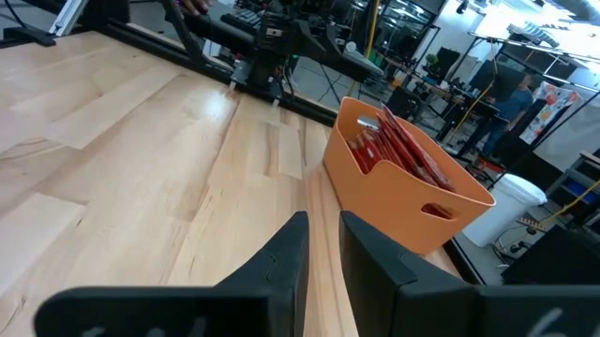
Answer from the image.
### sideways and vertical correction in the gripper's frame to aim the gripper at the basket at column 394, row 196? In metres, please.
0.107 m right, 0.103 m down

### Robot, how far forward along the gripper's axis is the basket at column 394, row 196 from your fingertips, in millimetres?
~238 mm

